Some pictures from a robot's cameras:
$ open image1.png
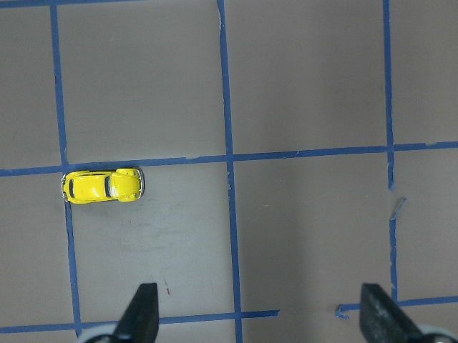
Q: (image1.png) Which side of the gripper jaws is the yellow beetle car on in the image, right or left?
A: Left.
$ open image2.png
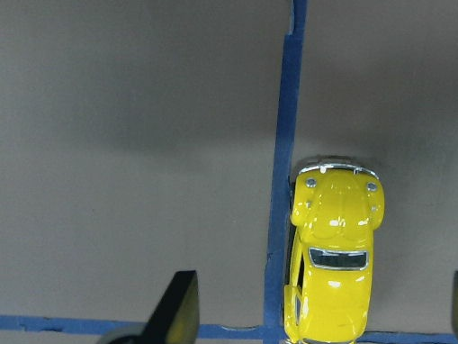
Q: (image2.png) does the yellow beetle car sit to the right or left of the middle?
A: Right.
